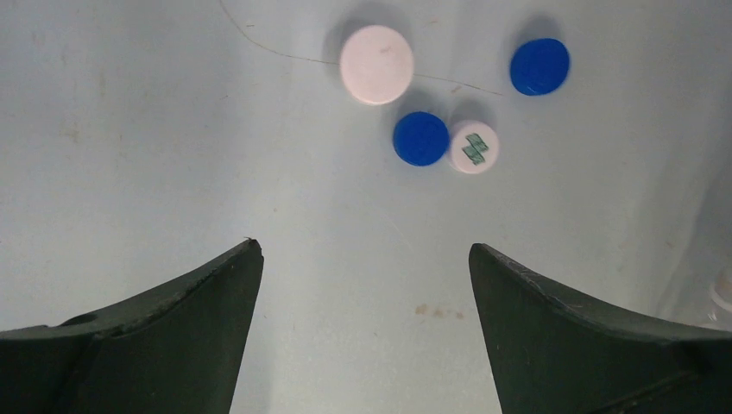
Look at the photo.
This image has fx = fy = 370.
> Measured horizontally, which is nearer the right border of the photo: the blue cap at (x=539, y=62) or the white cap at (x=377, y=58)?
the blue cap
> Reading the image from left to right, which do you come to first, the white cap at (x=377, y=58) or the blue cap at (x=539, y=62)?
the white cap
